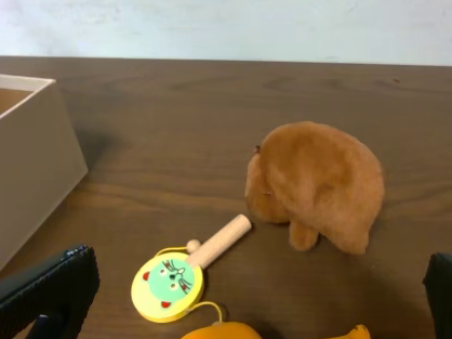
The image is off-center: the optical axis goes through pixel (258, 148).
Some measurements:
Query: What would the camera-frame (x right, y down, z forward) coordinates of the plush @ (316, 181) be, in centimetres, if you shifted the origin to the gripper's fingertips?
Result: (4.1, -1.2, 15.1)
